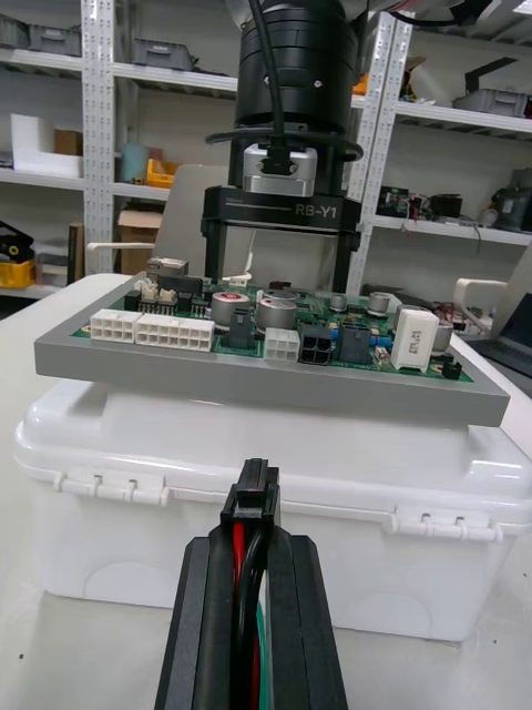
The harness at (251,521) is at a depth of 11 centimeters.
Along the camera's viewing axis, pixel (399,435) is 19 centimeters out.
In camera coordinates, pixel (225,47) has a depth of 240 centimeters.
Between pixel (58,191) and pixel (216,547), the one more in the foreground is pixel (216,547).
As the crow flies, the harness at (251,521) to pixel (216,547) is 1 centimeter.
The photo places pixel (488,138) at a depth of 259 centimeters.
